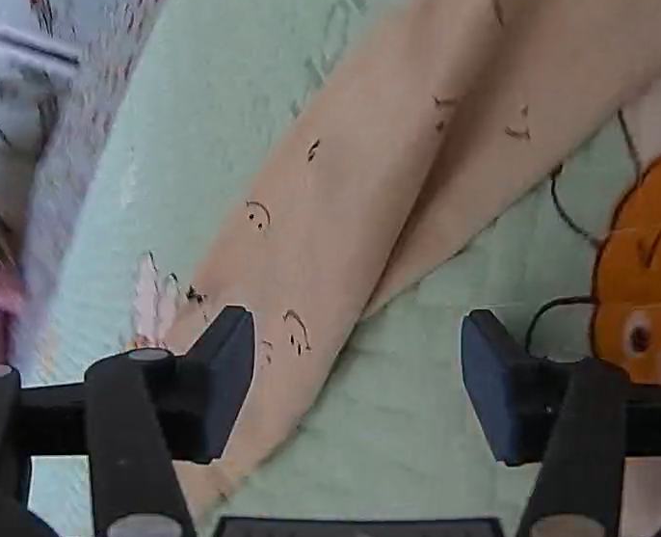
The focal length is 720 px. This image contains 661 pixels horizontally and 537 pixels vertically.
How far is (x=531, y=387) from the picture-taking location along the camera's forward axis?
98mm

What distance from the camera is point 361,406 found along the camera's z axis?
7.85 inches

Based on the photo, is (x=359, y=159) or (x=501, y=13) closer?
(x=501, y=13)

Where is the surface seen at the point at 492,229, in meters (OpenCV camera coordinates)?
(0.038, -0.009, 0.166)

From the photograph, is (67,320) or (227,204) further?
(67,320)

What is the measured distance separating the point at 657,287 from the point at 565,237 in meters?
0.028

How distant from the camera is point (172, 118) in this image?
18.22 inches

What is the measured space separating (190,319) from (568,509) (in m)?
0.287

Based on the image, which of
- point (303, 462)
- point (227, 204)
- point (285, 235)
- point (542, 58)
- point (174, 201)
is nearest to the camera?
point (542, 58)

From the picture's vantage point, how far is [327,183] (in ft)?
0.794

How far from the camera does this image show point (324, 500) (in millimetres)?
207

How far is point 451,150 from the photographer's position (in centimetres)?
18.5

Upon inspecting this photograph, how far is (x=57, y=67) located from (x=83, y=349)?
1.949 m

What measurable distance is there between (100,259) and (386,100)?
407 mm

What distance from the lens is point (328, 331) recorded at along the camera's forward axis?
22.2 centimetres

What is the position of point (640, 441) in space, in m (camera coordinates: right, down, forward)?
(0.039, 0.023, 0.085)

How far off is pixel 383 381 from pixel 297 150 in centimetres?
11.0

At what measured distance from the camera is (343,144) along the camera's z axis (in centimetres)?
23.6

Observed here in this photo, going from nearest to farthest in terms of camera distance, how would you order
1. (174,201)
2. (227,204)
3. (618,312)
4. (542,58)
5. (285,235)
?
(618,312), (542,58), (285,235), (227,204), (174,201)

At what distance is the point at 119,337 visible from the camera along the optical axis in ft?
1.498

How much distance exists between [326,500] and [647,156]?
0.134 meters

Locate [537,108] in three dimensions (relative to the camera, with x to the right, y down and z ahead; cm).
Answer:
(4.8, -3.6, 15.9)

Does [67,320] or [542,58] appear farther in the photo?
[67,320]
